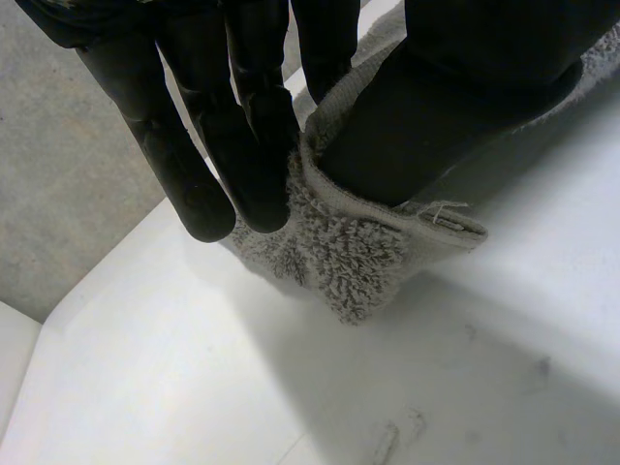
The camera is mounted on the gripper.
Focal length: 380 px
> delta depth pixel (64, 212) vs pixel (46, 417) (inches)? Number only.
9.2
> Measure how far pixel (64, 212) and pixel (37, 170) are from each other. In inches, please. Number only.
2.6
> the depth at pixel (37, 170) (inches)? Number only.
20.9
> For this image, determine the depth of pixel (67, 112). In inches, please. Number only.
20.9
